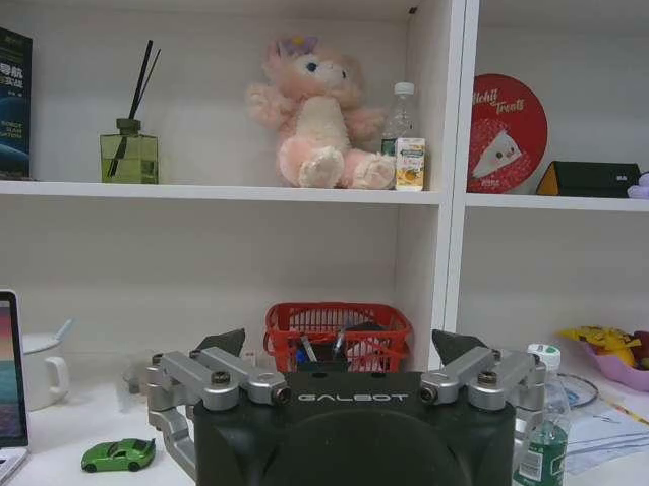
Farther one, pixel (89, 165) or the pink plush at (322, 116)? Pixel (89, 165)
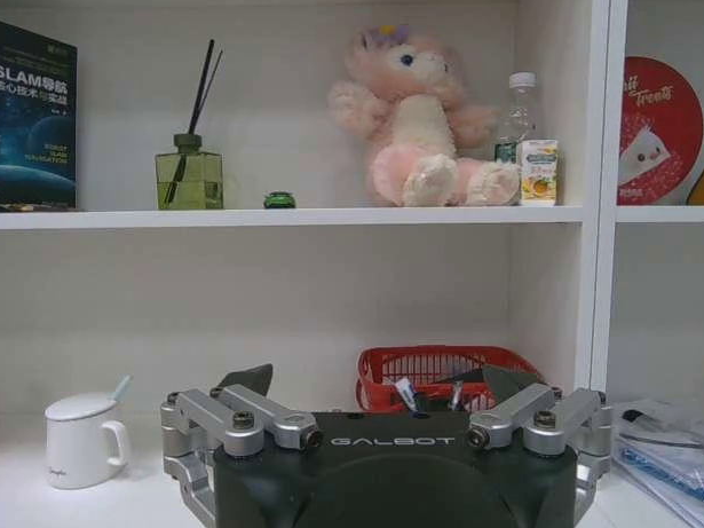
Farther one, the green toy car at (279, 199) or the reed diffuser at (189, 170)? The reed diffuser
